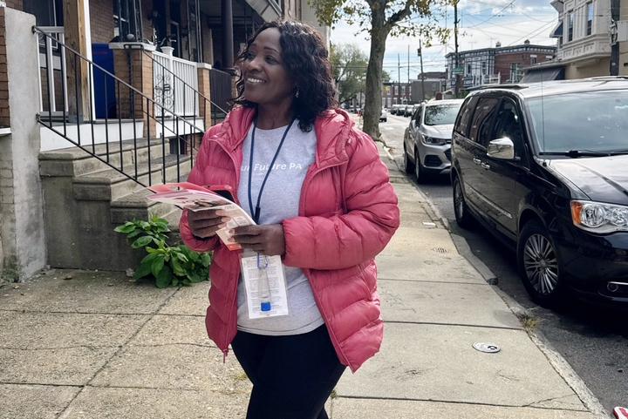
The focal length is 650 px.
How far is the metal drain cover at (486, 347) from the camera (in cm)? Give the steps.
Edges: (472, 346), (500, 349)
True span ≈ 18.7 cm
Span in pixels = √((500 - 472)² + (349 - 346)²) = 28 px
Depth = focal length · true span / span in pixels = 650 · 18.7 / 28 = 434.1 cm
